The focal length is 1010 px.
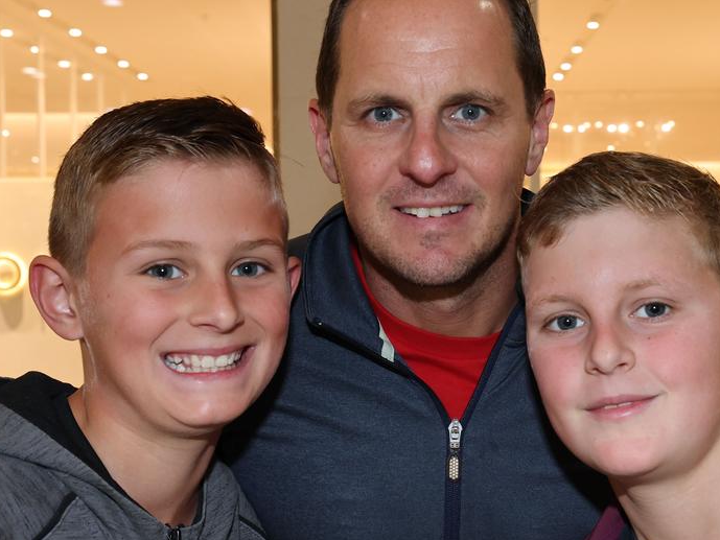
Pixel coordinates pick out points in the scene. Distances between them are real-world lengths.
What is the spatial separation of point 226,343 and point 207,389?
0.08 meters

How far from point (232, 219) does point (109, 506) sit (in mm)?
447

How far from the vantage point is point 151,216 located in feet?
5.01

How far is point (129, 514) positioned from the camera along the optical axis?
4.90 ft

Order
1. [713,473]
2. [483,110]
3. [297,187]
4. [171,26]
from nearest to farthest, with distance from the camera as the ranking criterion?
[713,473], [483,110], [297,187], [171,26]

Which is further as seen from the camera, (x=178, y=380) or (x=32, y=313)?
(x=32, y=313)

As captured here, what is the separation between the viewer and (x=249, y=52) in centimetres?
363

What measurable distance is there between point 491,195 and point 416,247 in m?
0.17

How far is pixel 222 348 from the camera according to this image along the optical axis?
1527 mm

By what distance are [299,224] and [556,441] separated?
1553mm

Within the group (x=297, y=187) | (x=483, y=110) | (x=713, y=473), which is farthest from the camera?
(x=297, y=187)

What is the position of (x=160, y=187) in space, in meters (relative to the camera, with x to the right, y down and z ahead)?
(-0.30, -0.12, 1.54)

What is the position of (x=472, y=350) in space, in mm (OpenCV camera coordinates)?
(219, 156, 1950)

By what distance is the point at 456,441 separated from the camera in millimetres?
1818

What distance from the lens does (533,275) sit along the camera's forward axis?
59.8 inches

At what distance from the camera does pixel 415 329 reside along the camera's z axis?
196 cm

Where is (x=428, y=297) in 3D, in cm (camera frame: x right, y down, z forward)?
(13, 5, 191)

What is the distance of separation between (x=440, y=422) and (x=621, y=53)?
19.5ft

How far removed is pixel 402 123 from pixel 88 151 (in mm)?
555

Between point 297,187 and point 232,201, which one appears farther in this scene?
point 297,187

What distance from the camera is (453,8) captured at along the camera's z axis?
6.03 ft

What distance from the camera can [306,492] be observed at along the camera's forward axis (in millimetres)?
1856

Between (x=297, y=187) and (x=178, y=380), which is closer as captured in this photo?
(x=178, y=380)
